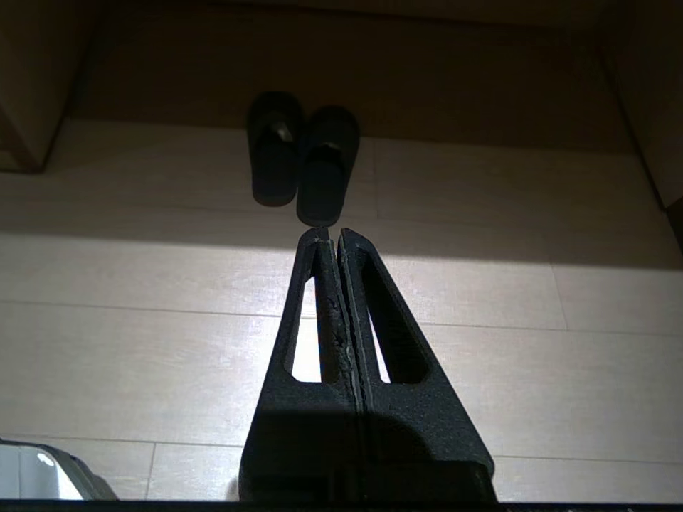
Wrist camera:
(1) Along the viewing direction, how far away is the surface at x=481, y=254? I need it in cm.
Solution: approximately 83.0 cm
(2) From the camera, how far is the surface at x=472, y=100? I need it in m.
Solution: approximately 1.001 m
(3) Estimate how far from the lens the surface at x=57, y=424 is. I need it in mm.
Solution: approximately 608 mm
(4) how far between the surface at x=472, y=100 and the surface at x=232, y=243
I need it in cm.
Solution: approximately 60.0 cm
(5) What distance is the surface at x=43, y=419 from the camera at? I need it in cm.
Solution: approximately 60.8 cm
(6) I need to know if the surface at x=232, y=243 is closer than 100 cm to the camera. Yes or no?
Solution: yes
